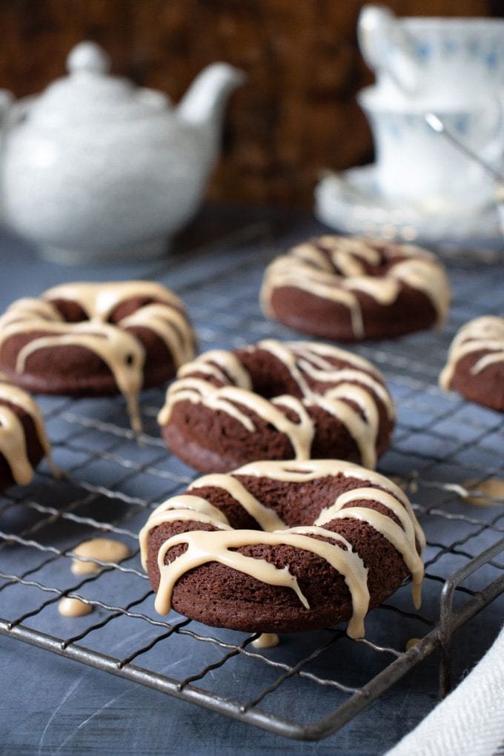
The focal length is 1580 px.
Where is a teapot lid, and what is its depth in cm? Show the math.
Pixel: (93, 93)
Edge pixels: (35, 98), (168, 99)
Apparent size = sqrt((168 - 35)**2 + (99 - 98)**2) = 133 px
Actual size ~ 9.0 cm
Distance = focal length * actual size / apparent size = 1580 * 9.0 / 133 = 106.9 cm
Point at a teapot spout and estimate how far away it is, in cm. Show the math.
Pixel: (209, 95)
Edge pixels: (188, 122), (232, 66)
Apparent size = sqrt((232 - 188)**2 + (122 - 66)**2) = 71 px
Actual size ~ 5.0 cm
Distance = focal length * actual size / apparent size = 1580 * 5.0 / 71 = 111.3 cm
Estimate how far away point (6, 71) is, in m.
1.270
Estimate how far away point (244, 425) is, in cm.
78.1
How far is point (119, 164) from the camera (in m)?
1.057
